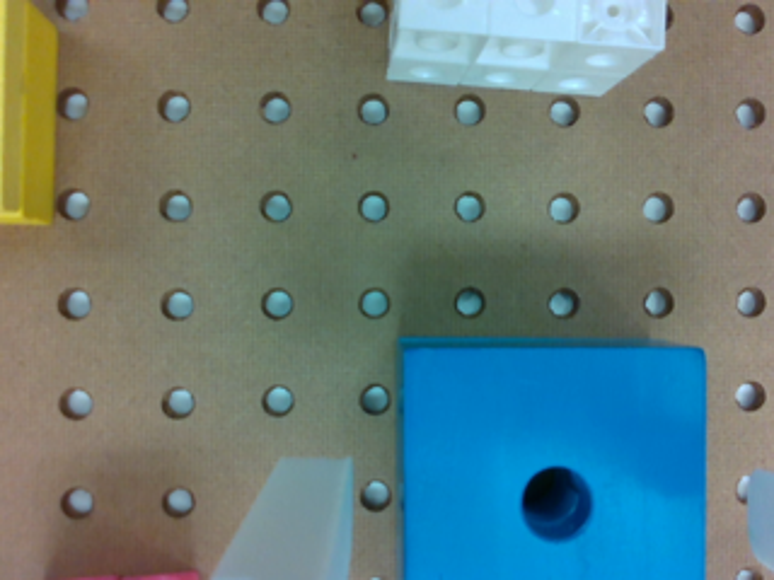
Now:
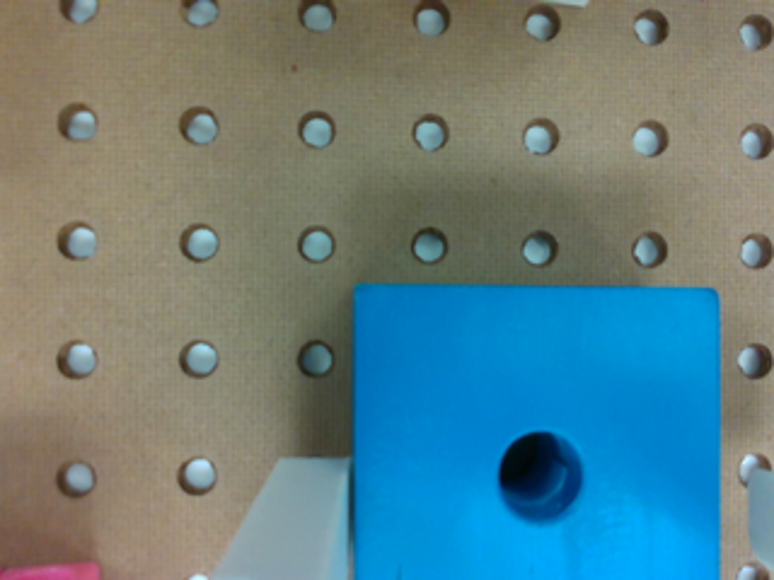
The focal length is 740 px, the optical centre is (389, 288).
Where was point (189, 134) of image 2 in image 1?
[267, 212]
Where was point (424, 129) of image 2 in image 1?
[464, 203]
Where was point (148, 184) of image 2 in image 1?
[234, 256]
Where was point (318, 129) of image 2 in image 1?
[374, 205]
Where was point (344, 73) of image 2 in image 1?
[396, 159]
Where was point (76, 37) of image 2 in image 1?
[172, 134]
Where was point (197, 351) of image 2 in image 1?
[276, 394]
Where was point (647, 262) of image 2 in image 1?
[656, 312]
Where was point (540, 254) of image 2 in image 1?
[564, 307]
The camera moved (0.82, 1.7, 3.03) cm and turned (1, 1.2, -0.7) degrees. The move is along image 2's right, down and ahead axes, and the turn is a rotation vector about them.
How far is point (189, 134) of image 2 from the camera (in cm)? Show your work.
Match in image 1: (267, 212)
Lens distortion: small
With the camera's turn undone = (267, 212) rotated by (-1, -1.2, 0.7) degrees = (252, 223)
Disparity in y = 223 − 134 = 89 px
Pixels from centre = 223 − 288 = -65 px
Depth = (focal length × move down − pixels from centre × move ahead) / disparity = (740 × 1.7 − (-65) × 3.03) / 89 = (1258 − (-196.95)) / 89 = 1454.95 / 89 = 16.3 cm
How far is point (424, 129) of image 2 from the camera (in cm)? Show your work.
Match in image 1: (464, 203)
Lens distortion: small
With the camera's turn undone = (464, 203) rotated by (-1, -1.2, 0.7) degrees = (449, 217)
Disparity in y = 217 − 129 = 88 px
Pixels from centre = 217 − 288 = -71 px
Depth = (focal length × move down − pixels from centre × move ahead) / disparity = (740 × 1.7 − (-71) × 3.03) / 88 = (1258 − (-215.13)) / 88 = 1473.13 / 88 = 16.7 cm
